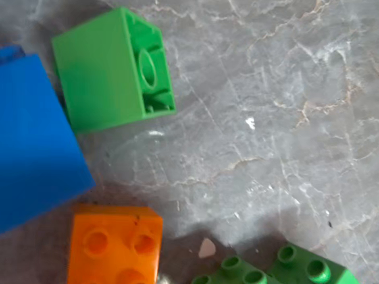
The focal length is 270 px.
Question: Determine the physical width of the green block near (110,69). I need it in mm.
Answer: 42 mm

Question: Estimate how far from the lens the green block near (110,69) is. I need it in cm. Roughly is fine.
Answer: 9 cm

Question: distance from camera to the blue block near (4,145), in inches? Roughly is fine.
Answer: 3 in

